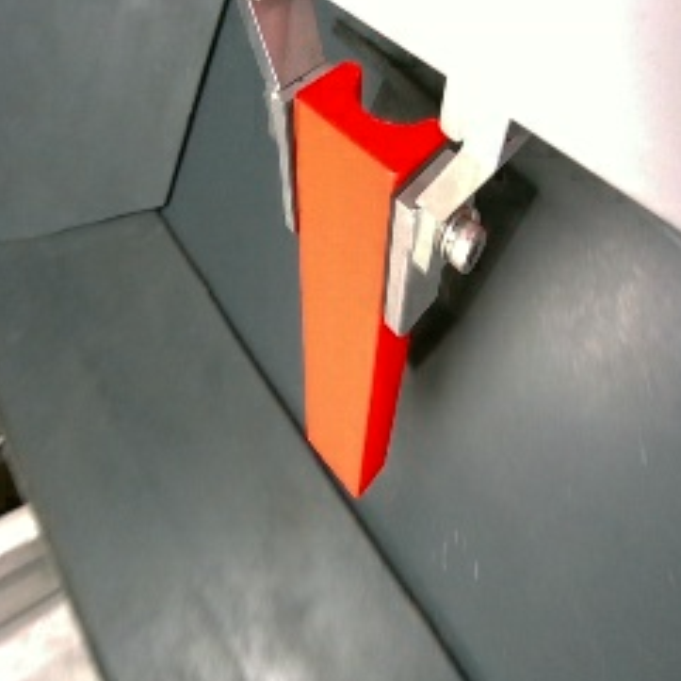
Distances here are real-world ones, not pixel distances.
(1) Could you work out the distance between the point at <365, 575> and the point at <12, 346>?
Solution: Looks like 37.6cm.
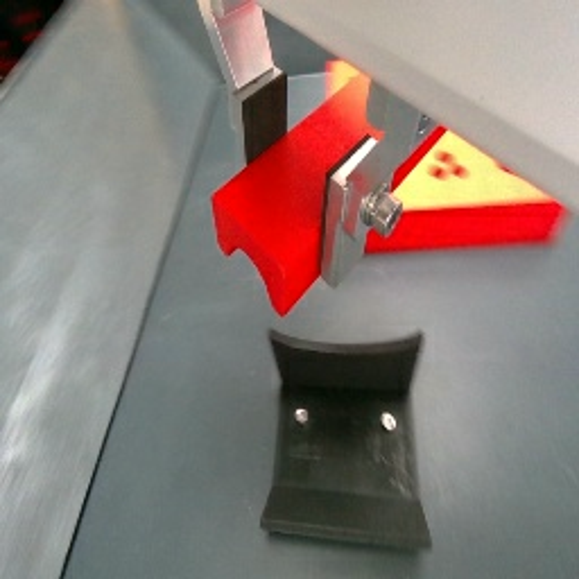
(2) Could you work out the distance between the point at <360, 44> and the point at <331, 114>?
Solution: Looks like 8.7cm.
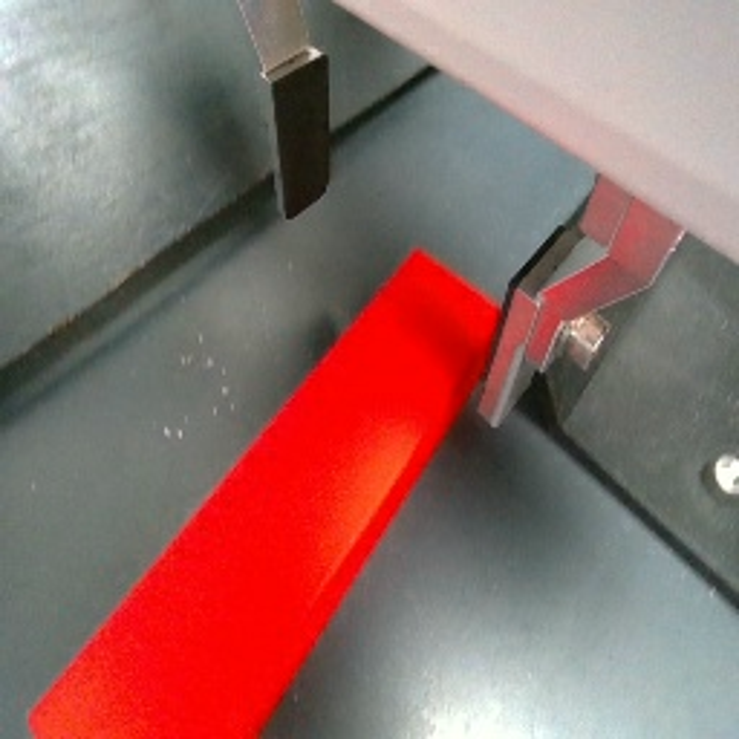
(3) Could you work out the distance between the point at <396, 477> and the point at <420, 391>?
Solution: Looks like 2.4cm.
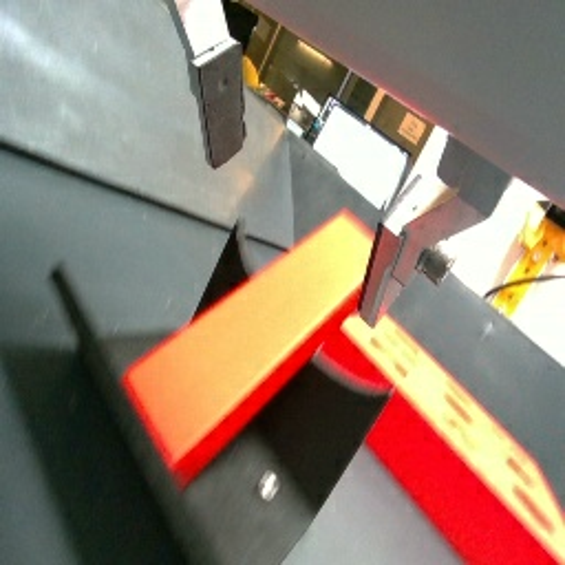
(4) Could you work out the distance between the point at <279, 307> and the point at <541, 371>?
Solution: Looks like 50.4cm.
